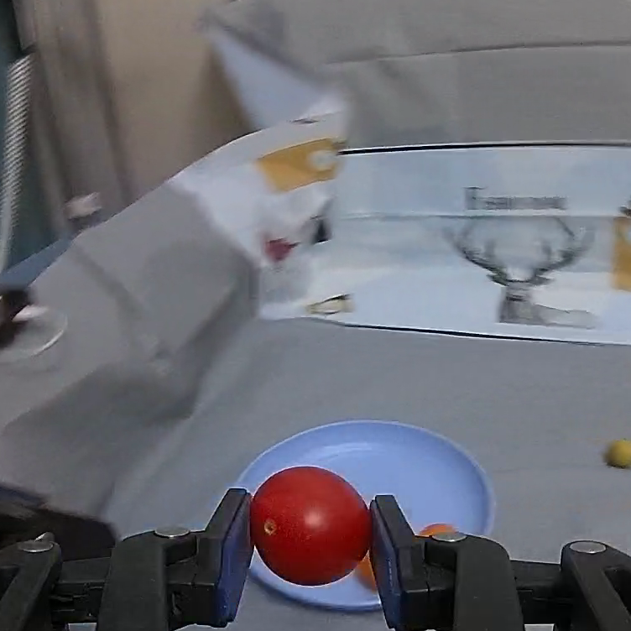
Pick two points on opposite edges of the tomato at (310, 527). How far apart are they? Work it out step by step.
True size ≈ 2.5 cm
Endpoints: (310, 466), (310, 585)
Size in the image = 585 - 466 = 119 px
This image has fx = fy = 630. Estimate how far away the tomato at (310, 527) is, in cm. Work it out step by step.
Depth = focal length × true size / size in the image = 630 × 2.5 / 119 = 13.2 cm
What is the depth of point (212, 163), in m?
0.723
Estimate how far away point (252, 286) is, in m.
0.731
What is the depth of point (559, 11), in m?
0.629
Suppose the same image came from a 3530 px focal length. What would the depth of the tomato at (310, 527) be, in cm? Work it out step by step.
Depth = focal length × true size / size in the image = 3530 × 2.5 / 119 = 74.2 cm
